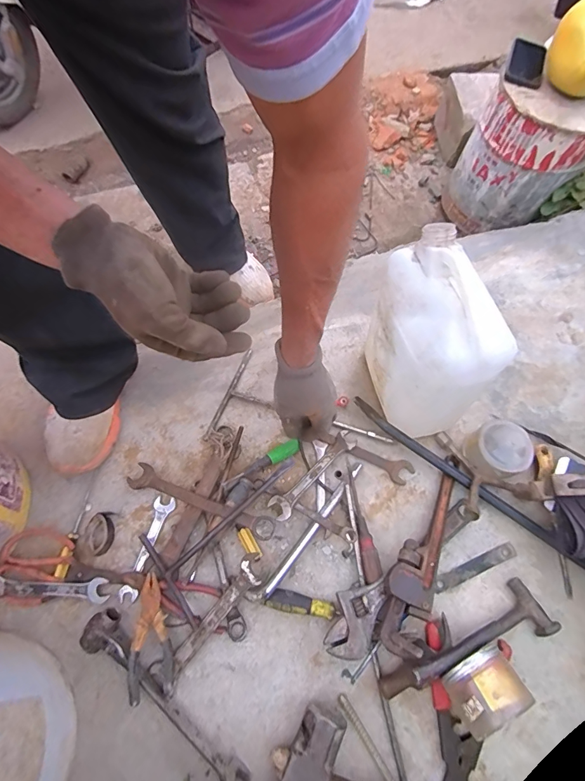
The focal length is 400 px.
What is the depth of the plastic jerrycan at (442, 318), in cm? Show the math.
Edges: (389, 258), (469, 409)
True span ≈ 24.0 cm
Span in pixels = √((469 − 389)² + (409 − 258)²) = 171 px
Depth = focal length × true span / span in pixels = 400 × 24.0 / 171 = 56.1 cm
